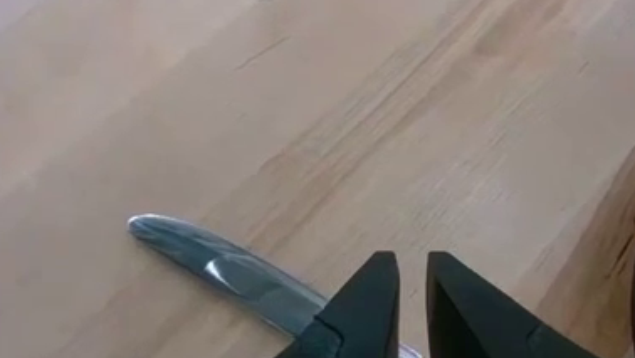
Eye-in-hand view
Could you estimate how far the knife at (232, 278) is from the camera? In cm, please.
17.2 centimetres
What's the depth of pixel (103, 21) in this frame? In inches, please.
7.5 inches
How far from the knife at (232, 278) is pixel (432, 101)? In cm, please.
9.2 centimetres
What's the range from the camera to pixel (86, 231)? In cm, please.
17.4 centimetres
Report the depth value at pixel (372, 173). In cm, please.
18.5 centimetres
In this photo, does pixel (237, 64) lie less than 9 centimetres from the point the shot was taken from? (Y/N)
N
